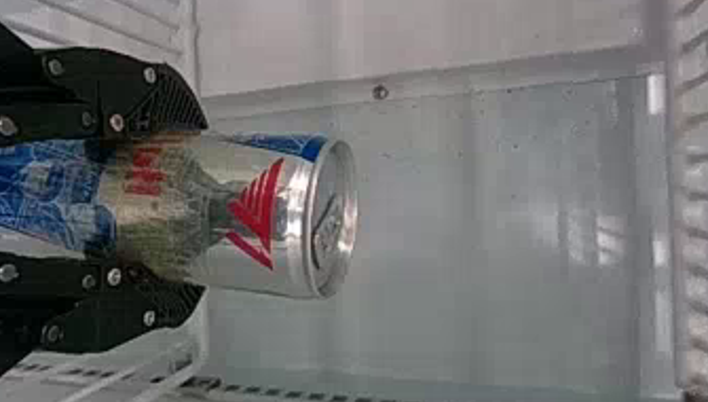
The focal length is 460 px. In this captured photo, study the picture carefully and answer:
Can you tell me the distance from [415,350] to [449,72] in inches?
6.72

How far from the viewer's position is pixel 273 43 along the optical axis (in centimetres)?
29.3

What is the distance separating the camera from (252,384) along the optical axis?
28.9 cm

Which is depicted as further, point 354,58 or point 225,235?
point 354,58

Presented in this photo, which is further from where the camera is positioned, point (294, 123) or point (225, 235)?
point (294, 123)

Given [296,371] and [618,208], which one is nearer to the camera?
[618,208]

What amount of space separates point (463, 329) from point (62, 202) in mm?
224

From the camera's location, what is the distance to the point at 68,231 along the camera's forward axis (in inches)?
5.69

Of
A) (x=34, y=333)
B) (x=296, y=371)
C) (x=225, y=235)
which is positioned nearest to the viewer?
(x=34, y=333)

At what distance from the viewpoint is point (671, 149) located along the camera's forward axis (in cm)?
21.5

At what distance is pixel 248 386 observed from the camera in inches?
11.28

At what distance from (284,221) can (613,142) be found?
8.26 inches

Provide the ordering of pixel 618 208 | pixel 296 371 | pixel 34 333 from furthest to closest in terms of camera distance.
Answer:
pixel 296 371, pixel 618 208, pixel 34 333

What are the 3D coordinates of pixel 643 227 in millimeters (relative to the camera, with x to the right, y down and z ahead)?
(159, 15, 252)

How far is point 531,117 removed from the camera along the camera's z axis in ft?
0.870

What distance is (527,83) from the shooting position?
26.3 centimetres

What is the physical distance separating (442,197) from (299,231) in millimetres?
169

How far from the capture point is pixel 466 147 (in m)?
0.276

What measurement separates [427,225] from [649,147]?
129 millimetres

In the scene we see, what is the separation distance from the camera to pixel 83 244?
14.4 cm

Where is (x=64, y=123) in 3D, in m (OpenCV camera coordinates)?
(-0.074, -0.020, 0.116)

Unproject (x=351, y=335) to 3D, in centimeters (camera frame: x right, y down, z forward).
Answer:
(-0.1, 8.8, 30.2)

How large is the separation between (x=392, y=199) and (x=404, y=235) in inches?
0.94
